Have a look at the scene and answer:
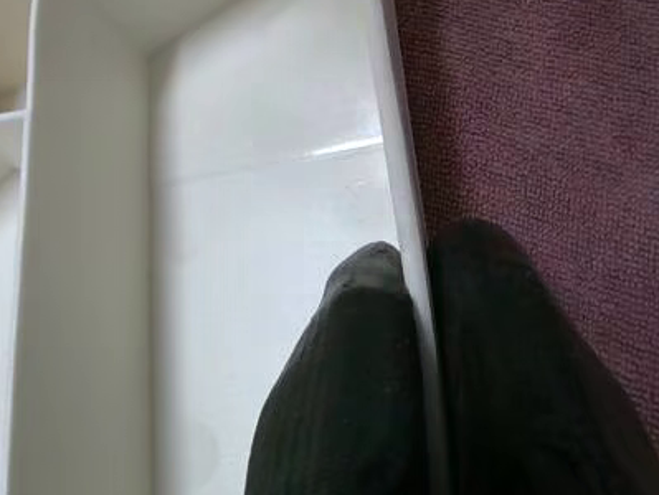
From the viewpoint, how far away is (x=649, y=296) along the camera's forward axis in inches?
4.12

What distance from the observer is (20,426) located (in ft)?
0.34

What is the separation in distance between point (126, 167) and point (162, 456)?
0.06m

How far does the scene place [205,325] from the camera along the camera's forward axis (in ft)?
0.43

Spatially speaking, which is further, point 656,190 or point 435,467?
point 656,190

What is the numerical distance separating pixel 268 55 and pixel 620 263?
88mm

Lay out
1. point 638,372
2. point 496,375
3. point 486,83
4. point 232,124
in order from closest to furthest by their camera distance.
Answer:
point 496,375 → point 638,372 → point 486,83 → point 232,124

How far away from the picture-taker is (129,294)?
0.444 ft

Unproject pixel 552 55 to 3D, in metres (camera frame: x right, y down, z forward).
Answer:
(0.042, -0.036, 0.120)

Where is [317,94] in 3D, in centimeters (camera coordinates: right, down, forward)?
(-0.2, -3.3, 14.1)

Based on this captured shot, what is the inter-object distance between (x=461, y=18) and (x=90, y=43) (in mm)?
80

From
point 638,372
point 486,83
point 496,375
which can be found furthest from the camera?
point 486,83

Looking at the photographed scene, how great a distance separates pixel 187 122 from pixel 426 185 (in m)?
0.06

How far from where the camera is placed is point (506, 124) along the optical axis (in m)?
0.12

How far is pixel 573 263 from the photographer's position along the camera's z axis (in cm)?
10.9

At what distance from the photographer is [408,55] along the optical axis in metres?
0.13

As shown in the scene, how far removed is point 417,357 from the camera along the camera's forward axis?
0.07 m

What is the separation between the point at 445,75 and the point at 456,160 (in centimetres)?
1.8

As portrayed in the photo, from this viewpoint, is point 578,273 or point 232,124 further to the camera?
point 232,124

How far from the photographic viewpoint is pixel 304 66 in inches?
5.68

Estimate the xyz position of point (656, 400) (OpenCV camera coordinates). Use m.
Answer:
(0.051, 0.024, 0.101)

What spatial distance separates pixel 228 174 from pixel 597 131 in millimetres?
75

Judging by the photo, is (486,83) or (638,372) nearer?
(638,372)
